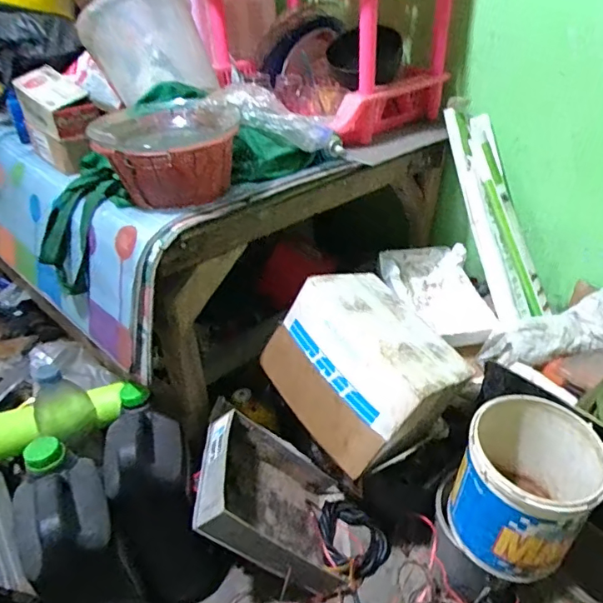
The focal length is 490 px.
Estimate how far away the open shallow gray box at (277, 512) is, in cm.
85.4
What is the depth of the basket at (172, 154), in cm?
72.9
